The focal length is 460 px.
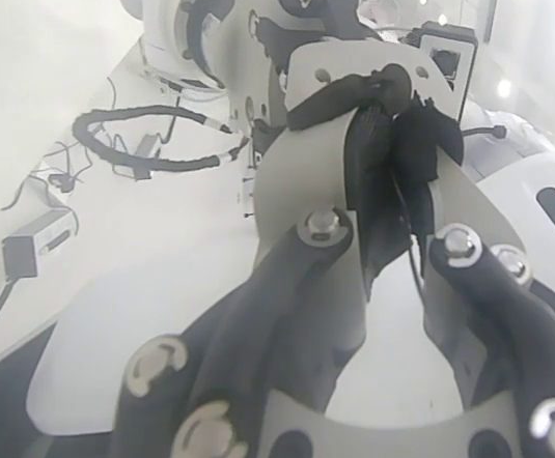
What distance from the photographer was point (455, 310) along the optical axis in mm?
83

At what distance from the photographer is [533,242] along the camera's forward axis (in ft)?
1.300

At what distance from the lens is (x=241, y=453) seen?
0.223ft

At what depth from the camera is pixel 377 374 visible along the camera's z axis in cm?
40.4

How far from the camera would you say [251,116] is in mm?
229

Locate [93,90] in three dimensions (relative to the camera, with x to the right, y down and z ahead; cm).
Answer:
(-19.9, -16.5, 57.7)

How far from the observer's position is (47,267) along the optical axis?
72.35 inches

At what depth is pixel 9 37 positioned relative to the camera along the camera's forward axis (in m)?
0.428

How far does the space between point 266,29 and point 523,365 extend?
158mm

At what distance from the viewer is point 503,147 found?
0.568 m

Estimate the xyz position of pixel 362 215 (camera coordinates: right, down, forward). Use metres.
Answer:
(0.020, -0.004, 0.109)

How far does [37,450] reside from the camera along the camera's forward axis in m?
0.479

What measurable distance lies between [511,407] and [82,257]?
6.992 ft

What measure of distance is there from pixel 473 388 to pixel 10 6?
479 mm

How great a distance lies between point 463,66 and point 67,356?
398 mm

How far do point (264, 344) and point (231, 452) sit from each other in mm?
16

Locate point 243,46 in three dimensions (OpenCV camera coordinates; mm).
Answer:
(-16, -87, 216)

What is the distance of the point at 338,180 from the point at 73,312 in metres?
0.437
